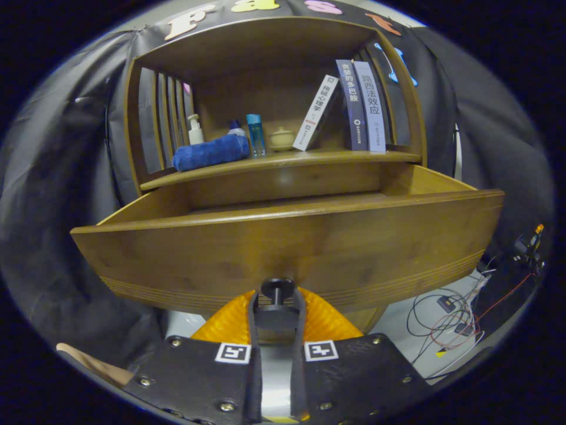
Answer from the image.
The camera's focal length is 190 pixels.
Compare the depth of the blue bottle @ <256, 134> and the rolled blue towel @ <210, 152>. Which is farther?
blue bottle
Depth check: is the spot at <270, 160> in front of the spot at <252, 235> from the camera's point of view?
No.
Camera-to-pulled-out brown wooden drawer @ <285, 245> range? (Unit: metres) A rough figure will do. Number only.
0.13
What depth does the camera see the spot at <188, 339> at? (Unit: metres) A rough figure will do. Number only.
0.06
